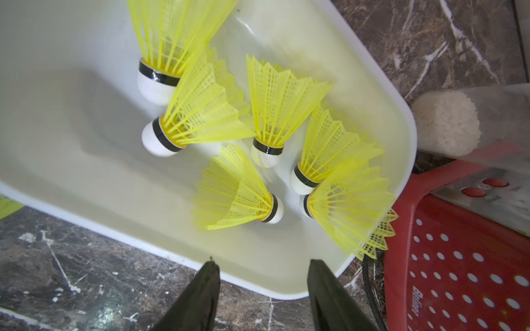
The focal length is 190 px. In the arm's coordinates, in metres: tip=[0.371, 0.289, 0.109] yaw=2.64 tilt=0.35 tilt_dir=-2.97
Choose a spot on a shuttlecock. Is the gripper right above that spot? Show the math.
Shuttlecock: pixel (238, 200)
Going straight down, the gripper lands at: (247, 217)
Gap right in the image ≈ -0.006 m
Gap up in the image ≈ 0.014 m
Image right, in the arm's axes = (cos(yaw), sin(yaw)) = (cos(2.64), sin(2.64)) = (-0.877, 0.481)
Image up, in the arm's axes = (-sin(yaw), cos(yaw)) = (-0.481, -0.877)
Move = gap right × image right + gap up × image up = -0.006 × (-0.877, 0.481) + 0.014 × (-0.481, -0.877) = (-0.001, -0.015) m
Goal = tip + move = (0.371, 0.289) + (-0.001, -0.015) = (0.370, 0.274) m
Length of the move = √((-0.001)² + (-0.015)²) = 0.015 m
Lined up (within 0.02 m)? 0.015 < 0.02, so yes
